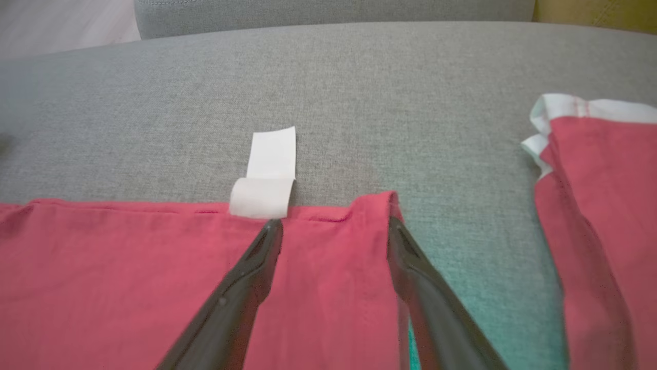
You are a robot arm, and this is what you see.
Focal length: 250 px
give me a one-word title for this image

Laundry

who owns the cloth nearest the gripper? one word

Unknown

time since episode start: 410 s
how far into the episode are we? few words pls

410 s in

The surface at column 528, row 172 or the surface at column 575, row 271, which one's closer?

the surface at column 575, row 271

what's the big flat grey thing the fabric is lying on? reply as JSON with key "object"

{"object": "grey upholstered surface"}

